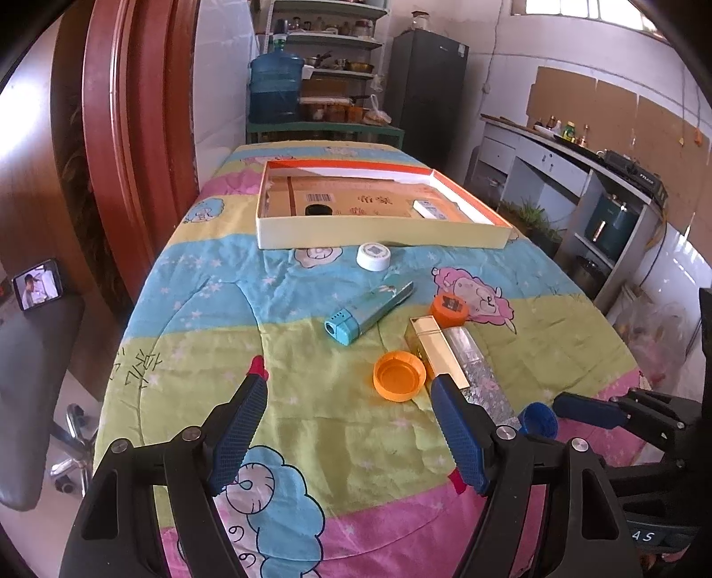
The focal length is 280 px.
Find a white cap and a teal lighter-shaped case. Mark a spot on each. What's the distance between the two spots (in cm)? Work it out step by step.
White cap: pixel (374, 255), depth ≈ 23.8 cm
Teal lighter-shaped case: pixel (369, 311), depth ≈ 18.9 cm
Offset in the image plane ≈ 4.8 cm
Depth offset = 23.8 - 18.9 = 4.9 cm
Total distance = √(offset in the image plane² + depth offset²) = √(4.8² + 4.9²) = 6.9 cm
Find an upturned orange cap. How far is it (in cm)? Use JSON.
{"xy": [399, 376], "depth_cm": 15.9}
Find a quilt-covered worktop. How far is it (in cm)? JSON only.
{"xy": [213, 311], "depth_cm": 18.4}
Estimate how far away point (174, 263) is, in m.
0.220
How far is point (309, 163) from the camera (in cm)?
40.1
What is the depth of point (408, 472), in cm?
12.0
